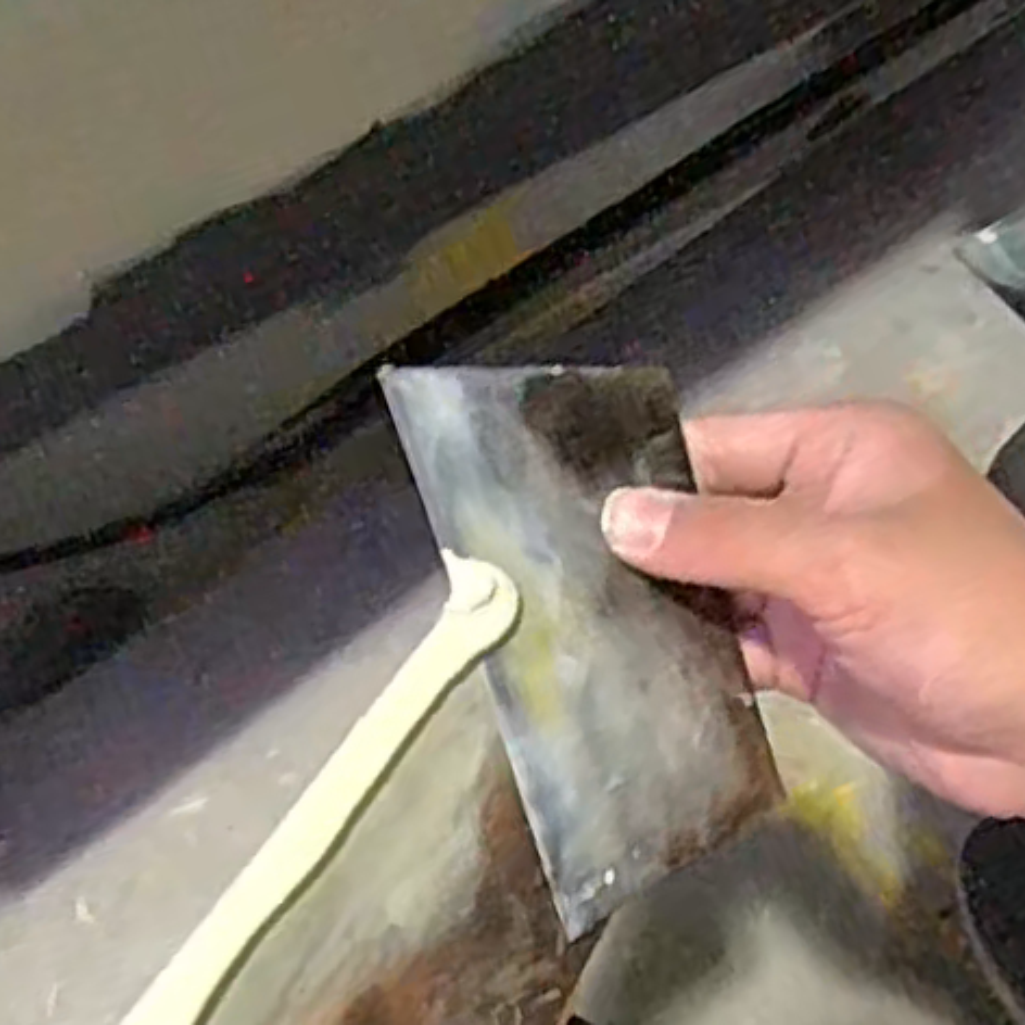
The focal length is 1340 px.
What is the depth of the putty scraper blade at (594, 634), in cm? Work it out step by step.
Endpoints: (384, 364), (580, 939)
Physical size ≈ 14.7 cm
Size in pixels = √((580 − 384)² + (939 − 364)²) = 607 px
Distance from the camera = focal length × physical size / size in pixels = 1340 × 14.7 / 607 = 32.5 cm
